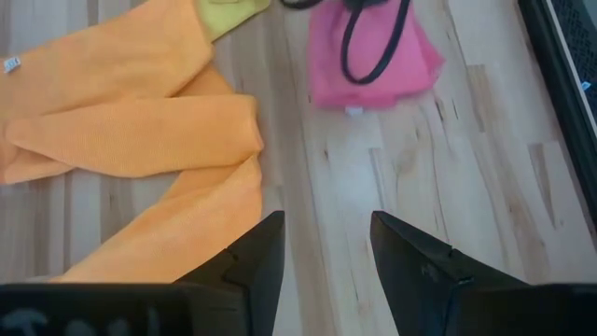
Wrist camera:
**For this image, is the desk at 438,176 less than 7 in away from the camera? Don't guess: give "not visible" if it isn't shown.**
no

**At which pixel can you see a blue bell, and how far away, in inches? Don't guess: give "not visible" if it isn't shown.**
not visible

